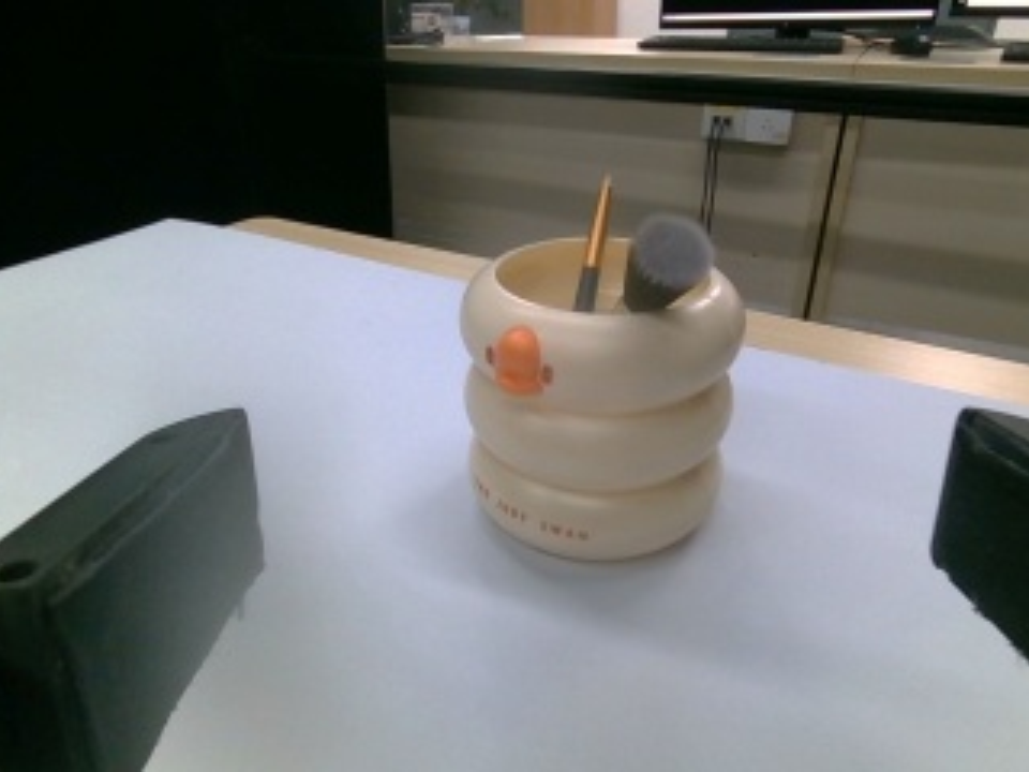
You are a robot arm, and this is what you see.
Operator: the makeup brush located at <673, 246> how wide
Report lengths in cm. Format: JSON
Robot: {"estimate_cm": 2.2}
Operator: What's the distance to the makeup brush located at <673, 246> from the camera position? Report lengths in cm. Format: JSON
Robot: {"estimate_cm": 20.2}
